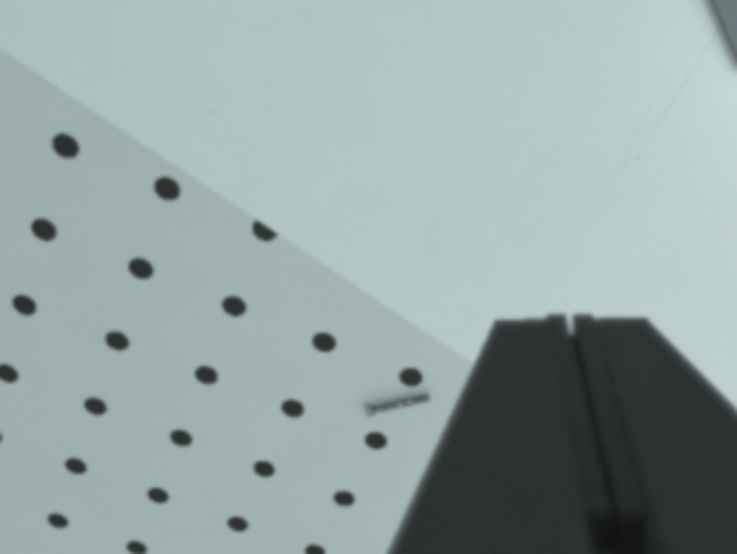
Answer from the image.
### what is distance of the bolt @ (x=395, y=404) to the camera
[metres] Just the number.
0.289

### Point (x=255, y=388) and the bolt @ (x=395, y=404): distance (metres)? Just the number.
0.054

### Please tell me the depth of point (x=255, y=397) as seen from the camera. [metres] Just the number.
0.302

